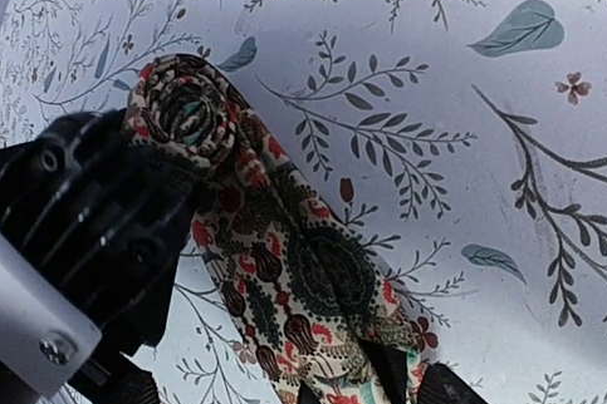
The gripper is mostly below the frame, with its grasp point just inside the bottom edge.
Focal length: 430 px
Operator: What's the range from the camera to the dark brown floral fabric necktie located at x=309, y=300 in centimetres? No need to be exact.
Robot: 16 cm
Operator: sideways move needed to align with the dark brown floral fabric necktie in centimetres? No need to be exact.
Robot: right: 1 cm
